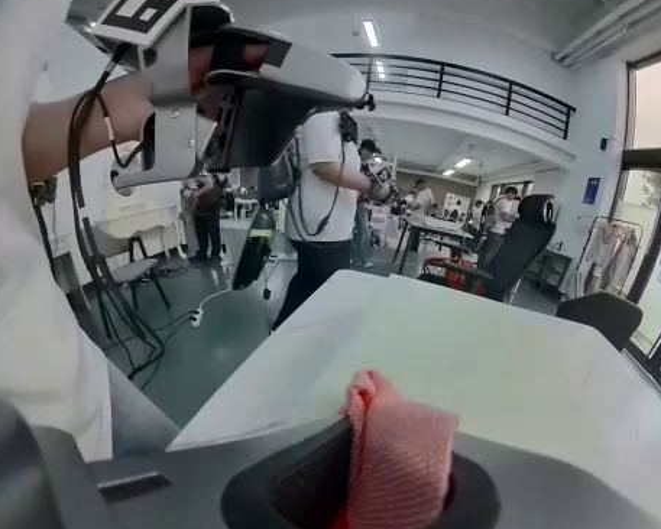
Query: Is the point at (219, 279) more than 11 ft from where the picture was taken?
Result: No.
Query: What's the camera's distance to the point at (256, 327), in feet? No need to be exact.
Result: From the look of it, the point at (256, 327) is 5 ft from the camera.
Query: Which one is less deep in the scene, the point at (479, 145) or the point at (502, 354)?
Result: Depth-wise, of the point at (479, 145) and the point at (502, 354), the nearer is the point at (502, 354).
Query: If I'm looking through this camera, how far away is the point at (496, 226), in feet? No need to be exact.
Result: The picture puts the point at (496, 226) at a depth of 9 ft.
Query: How far does the point at (489, 143) lie from the point of view of this shot, in feet? No need to be exact.
Result: The camera depth at the point at (489, 143) is 12 ft.
Query: Work out how far the point at (256, 327) is from the point at (496, 226). Answer in feet. No need to be exact.
Result: The distance of the point at (256, 327) from the point at (496, 226) is about 11 ft.
Query: is the point at (290, 390) closer than 0.5 ft to the camera
Result: No.
